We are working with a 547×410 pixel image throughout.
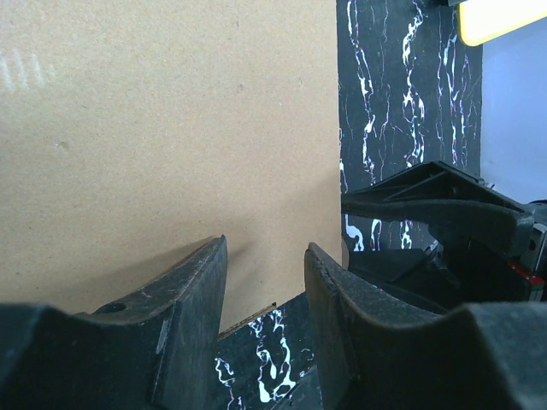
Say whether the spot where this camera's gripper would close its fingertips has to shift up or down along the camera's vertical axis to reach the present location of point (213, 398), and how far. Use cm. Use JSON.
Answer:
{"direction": "down", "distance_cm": 12.1}

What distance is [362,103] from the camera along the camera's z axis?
316 millimetres

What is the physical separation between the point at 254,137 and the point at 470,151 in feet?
1.667

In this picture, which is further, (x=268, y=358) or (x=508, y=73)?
(x=508, y=73)

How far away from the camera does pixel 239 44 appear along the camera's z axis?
144mm

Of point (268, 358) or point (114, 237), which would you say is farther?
point (268, 358)

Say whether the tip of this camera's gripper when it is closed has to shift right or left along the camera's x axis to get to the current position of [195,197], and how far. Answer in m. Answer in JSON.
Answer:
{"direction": "left", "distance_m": 0.028}

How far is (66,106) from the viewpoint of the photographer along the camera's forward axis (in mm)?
105

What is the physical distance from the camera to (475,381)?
0.032 m

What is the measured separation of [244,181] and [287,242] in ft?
0.149

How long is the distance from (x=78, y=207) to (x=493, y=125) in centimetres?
65.3

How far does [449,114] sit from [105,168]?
0.474m

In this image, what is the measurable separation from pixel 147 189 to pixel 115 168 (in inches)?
0.54

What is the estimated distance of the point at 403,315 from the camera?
7.0 cm

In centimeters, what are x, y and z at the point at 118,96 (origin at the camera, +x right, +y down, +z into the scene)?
(-5.2, -3.8, 11.5)

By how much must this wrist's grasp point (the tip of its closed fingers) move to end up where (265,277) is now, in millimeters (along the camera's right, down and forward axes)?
(1, 18, 27)

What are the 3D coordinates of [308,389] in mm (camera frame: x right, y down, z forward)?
(40, 178, 324)

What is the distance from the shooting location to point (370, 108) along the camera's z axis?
0.326m

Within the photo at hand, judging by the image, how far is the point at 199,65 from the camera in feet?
0.437

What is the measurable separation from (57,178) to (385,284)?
0.679 feet

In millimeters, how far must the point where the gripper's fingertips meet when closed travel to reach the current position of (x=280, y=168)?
46

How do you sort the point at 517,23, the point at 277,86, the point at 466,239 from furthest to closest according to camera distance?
the point at 517,23, the point at 466,239, the point at 277,86

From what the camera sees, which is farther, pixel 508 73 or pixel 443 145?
pixel 508 73

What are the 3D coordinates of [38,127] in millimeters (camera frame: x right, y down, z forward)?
(-70, -24, 101)

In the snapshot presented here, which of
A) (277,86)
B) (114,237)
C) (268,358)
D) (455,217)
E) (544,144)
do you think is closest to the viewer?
(114,237)

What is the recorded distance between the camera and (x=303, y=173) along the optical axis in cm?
18.4

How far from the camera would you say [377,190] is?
0.248 metres
